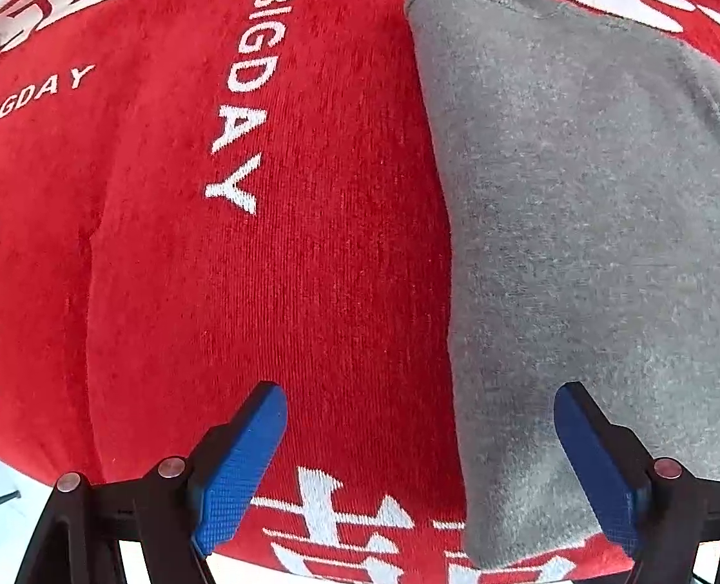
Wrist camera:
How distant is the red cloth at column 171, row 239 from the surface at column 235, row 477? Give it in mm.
171 mm
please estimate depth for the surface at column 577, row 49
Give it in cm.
14.9 cm
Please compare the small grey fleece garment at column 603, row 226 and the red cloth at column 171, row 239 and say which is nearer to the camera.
the small grey fleece garment
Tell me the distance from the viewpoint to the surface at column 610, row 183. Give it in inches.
5.1 in
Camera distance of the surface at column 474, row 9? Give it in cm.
15.5 cm
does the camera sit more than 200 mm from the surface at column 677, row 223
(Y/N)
N
